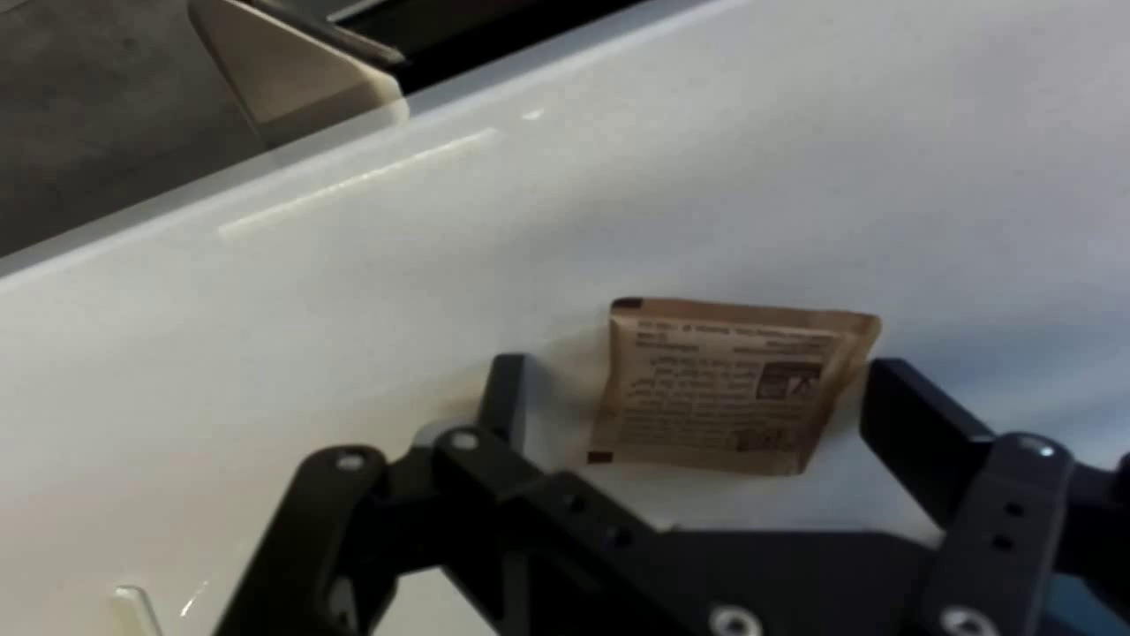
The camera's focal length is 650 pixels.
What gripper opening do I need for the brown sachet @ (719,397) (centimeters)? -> About 5.5cm across.
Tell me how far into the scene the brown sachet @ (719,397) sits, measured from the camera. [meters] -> Looks like 0.153m.
